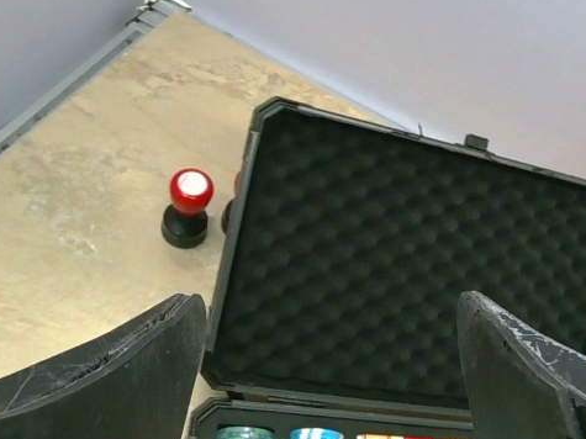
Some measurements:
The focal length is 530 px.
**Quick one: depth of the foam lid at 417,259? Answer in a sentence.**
Measured from the camera, the foam lid at 417,259 is 16.3 in away.

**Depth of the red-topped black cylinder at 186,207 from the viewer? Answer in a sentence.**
The range from the camera to the red-topped black cylinder at 186,207 is 17.7 in.

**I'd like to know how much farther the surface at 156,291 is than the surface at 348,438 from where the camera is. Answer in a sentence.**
Relative to the camera, the surface at 156,291 is deeper than the surface at 348,438 by 3.4 in.

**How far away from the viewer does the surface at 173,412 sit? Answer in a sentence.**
The surface at 173,412 lies at roughly 5.0 in from the camera.

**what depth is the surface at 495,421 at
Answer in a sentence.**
From the viewpoint of this photo, the surface at 495,421 is 4.2 in away.

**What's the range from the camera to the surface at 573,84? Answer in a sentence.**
Measured from the camera, the surface at 573,84 is 21.3 in away.

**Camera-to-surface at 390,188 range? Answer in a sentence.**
From the lens, the surface at 390,188 is about 15.8 in away.

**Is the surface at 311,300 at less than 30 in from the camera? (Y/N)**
Y

